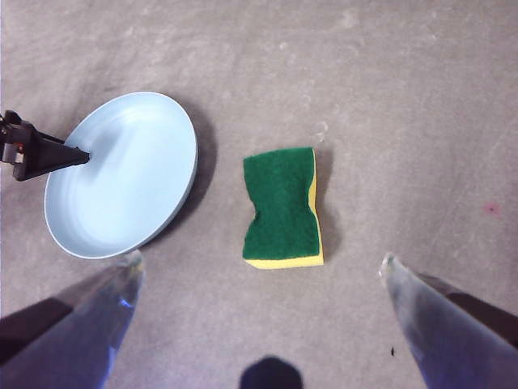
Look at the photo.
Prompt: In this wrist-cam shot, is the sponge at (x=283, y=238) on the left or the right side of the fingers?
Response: right

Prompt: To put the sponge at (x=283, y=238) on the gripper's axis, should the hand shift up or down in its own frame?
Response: down

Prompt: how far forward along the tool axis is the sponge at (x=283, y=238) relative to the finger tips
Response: ~0.151m

